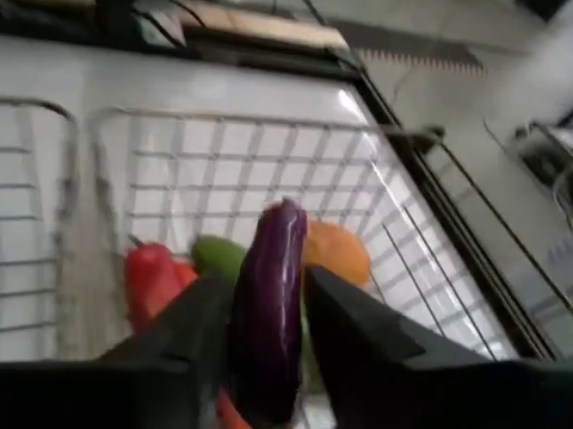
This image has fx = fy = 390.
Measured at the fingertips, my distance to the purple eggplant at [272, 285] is 2.1 centimetres.
